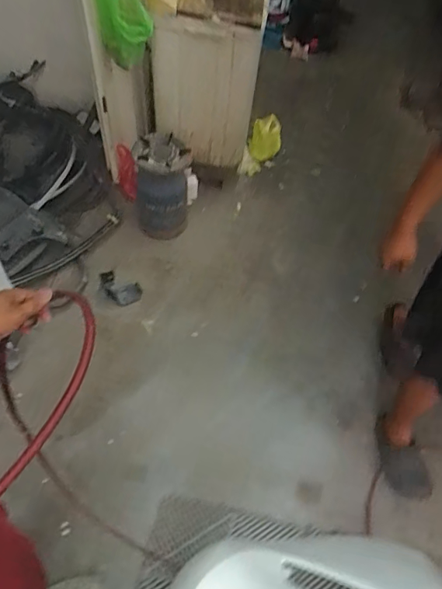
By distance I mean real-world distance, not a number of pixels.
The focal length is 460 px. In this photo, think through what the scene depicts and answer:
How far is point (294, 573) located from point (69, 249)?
141.4 centimetres

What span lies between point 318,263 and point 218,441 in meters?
0.891

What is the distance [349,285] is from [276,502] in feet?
2.963

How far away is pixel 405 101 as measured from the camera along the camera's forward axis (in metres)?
2.527

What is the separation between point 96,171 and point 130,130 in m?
0.398

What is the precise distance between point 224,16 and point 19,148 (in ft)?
3.469

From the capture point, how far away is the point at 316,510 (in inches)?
50.94

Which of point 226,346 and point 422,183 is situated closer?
point 422,183

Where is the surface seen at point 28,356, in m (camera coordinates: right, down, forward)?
(-0.609, 0.196, 1.460)

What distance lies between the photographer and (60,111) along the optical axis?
82.05 inches

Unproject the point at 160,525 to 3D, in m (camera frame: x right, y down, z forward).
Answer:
(-0.165, 0.632, 1.255)

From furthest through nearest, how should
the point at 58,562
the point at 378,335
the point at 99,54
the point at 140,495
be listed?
the point at 378,335
the point at 99,54
the point at 140,495
the point at 58,562

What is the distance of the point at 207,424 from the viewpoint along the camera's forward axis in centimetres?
148.5

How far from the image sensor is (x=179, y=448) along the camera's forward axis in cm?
142.3

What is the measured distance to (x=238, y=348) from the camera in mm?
1673

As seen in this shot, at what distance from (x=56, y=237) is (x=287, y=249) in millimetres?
941

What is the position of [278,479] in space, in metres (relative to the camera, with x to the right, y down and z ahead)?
(0.173, 0.554, 1.369)

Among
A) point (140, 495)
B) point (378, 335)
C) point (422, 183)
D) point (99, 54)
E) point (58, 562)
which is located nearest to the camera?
point (422, 183)

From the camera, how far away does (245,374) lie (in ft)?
5.289

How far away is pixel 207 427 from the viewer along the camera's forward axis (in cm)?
147.8

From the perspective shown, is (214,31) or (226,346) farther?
(226,346)

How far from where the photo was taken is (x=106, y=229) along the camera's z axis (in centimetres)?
180.6

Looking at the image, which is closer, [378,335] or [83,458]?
[83,458]
